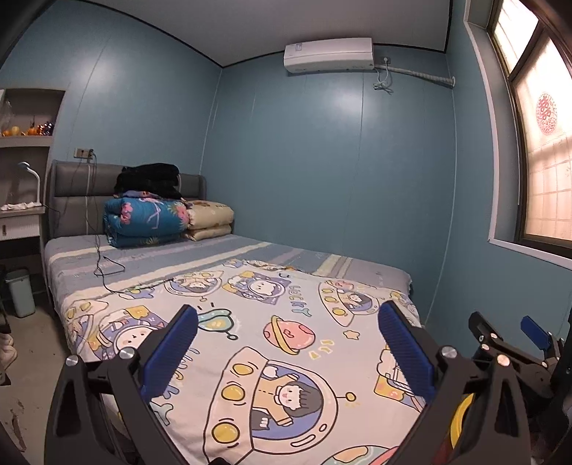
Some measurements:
The photo places the point at [194, 177] at a depth of 2.47 m.
Along the camera's viewing axis, the point at [230, 412] is 0.29 m out.
Measured from the camera, the point at [353, 124] is 1.78 m away.
The point at [337, 281] has a depth from the camera of 1.15 m.
Comparing the point at [172, 155] and the point at [359, 125], the smaller distance from the camera belongs to the point at [359, 125].
